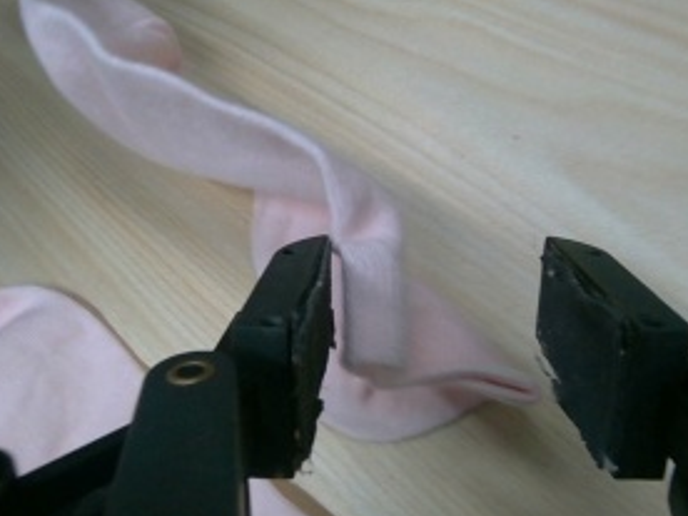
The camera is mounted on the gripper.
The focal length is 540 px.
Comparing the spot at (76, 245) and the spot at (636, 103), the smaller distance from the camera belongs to the spot at (636, 103).
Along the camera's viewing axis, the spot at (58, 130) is 211 mm out.
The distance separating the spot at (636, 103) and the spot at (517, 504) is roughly 110 mm.
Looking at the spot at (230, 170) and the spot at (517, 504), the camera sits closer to the spot at (517, 504).
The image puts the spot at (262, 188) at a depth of 167 mm.
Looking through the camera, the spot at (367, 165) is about 163 mm away.
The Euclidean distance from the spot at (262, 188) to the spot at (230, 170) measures 11 mm.
